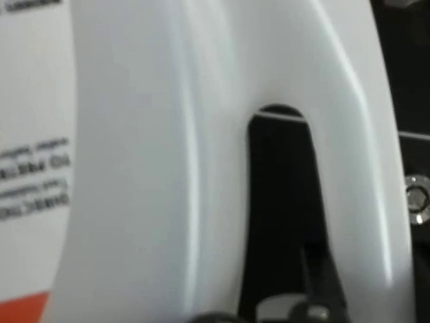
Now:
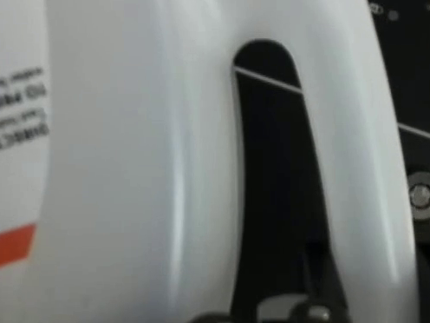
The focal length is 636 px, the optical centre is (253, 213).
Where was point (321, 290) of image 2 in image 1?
on the gripper
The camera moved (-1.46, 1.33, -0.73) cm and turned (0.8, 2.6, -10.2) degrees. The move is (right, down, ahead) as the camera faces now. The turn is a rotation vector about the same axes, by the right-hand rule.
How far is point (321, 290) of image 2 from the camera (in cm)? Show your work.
Match in image 1: it moves with the camera, so can't triangulate
Estimated depth ≈ 14.2 cm
